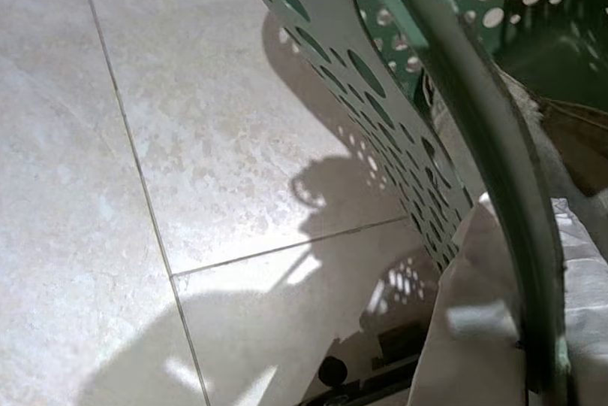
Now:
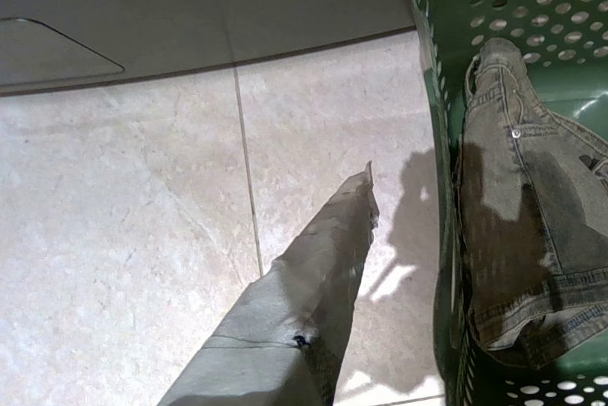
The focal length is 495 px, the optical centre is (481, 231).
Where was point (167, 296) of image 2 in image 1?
[34, 171]
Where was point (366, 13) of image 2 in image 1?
out of view
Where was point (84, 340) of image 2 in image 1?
out of view
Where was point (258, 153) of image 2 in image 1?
[113, 32]
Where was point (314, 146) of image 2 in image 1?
[171, 26]
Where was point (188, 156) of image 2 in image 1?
[35, 35]
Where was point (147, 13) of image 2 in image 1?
out of view
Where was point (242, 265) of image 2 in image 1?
[110, 137]
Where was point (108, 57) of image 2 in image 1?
out of view
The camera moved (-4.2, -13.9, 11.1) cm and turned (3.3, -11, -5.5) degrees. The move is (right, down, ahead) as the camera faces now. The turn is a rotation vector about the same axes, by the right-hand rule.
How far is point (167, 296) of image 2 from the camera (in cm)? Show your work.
In image 1: (34, 171)
Lens distortion: small
Without the rotation = (34, 171) rotated by (-3.3, 11, 5.5) degrees = (190, 173)
Shift in y = 173 - 296 = -123 px
Pixels from centre = 173 - 231 = -58 px
Depth = (focal length × move down - pixels from centre × move ahead) / shift = (495 × (-13.9) - (-58) × 11.1) / (-123) = (-6880.5 - (-643.8)) / (-123) = -6236.7 / (-123) = 50.7 cm
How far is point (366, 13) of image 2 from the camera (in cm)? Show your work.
In image 1: out of view, so can't triangulate
Depth ≈ 45.1 cm
